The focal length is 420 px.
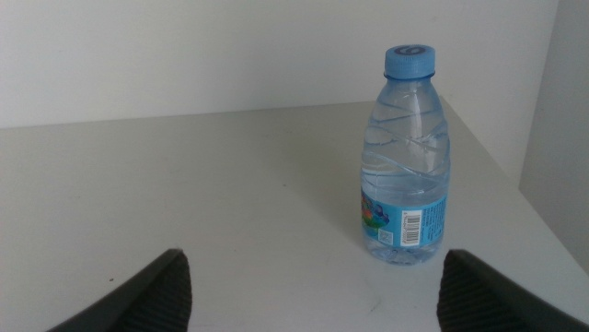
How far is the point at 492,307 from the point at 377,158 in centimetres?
21.9

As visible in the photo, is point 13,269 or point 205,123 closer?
point 13,269

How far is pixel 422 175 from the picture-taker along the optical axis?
0.975 ft

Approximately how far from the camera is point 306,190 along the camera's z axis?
445mm

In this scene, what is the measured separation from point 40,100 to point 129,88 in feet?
0.445

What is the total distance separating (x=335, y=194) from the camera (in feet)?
1.429

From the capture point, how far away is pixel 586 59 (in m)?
0.514

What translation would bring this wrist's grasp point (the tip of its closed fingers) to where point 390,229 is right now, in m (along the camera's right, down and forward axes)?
(0.067, 0.017, 0.200)

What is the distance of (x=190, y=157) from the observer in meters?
0.526

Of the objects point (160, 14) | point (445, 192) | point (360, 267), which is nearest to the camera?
point (445, 192)

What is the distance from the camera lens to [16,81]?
0.610 m

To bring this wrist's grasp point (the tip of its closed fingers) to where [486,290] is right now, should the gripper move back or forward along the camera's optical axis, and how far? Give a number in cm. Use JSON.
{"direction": "back", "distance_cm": 2.6}

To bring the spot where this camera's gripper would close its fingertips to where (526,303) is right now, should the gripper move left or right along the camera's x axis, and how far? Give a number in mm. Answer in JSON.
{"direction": "right", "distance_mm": 41}

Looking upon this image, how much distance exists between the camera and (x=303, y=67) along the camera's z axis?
0.603 meters

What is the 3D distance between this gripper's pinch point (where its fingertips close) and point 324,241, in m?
0.260

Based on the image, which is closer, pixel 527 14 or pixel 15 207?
pixel 15 207

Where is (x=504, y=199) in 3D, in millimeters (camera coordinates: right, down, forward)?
(206, 33, 410)

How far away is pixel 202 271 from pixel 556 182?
0.514m

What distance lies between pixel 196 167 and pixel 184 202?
7.2 centimetres

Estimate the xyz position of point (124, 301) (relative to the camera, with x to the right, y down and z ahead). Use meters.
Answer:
(-0.034, 0.027, 0.085)

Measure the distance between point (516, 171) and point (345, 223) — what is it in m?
0.445

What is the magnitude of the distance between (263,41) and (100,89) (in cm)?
25.4

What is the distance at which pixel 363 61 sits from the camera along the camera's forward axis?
59.9 centimetres

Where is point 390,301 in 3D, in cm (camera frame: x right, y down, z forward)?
(7.2, 10.1, 31.3)

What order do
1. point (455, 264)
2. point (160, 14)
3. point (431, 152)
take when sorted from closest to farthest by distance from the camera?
point (455, 264) < point (431, 152) < point (160, 14)

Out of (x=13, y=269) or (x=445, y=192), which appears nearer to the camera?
(x=445, y=192)

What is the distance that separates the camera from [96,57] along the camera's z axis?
59.2cm
